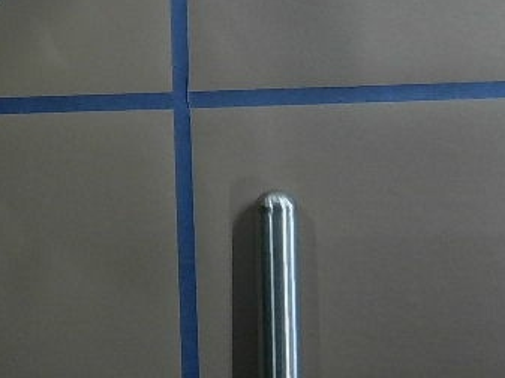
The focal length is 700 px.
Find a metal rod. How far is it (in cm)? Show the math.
Location: (276, 224)
Endpoints: (261, 321), (297, 320)
Apparent size = sqrt((297 - 261)^2 + (321 - 320)^2) = 36 px
True size ≈ 1.9 cm
Distance from the camera = focal length * true size / apparent size = 700 * 1.9 / 36 = 36.9 cm
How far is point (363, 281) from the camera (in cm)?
39.4
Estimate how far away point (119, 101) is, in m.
0.407
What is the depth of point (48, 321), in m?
0.398
